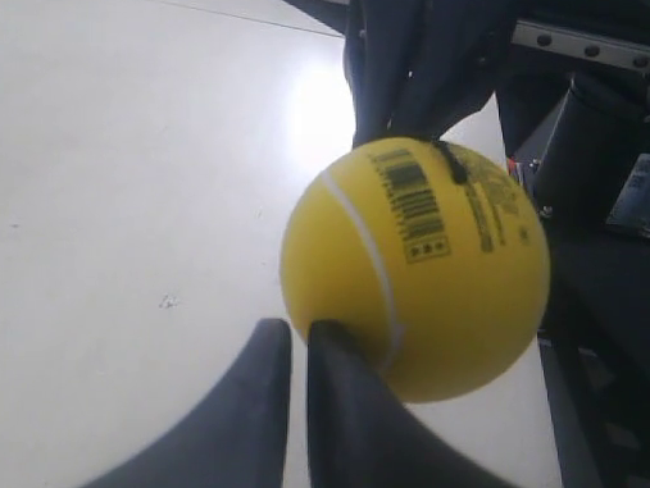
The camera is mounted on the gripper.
The distance between the camera and pixel [536, 459] comes out to 32.3 cm.
Straight-line distance, pixel [104, 405] to pixel [536, 459]: 21.4 cm.
Given pixel [248, 21] and pixel [14, 179], the farther one from the lens is pixel [248, 21].
The distance between the camera and pixel [33, 63] comes out to 59.8 cm.
Pixel [104, 405] lies at roughly 30.7 cm from the camera.
The distance from the camera to pixel [160, 457] is 7.0 cm.
Relative to the camera, pixel [132, 226] sits at a depth of 41.9 cm.
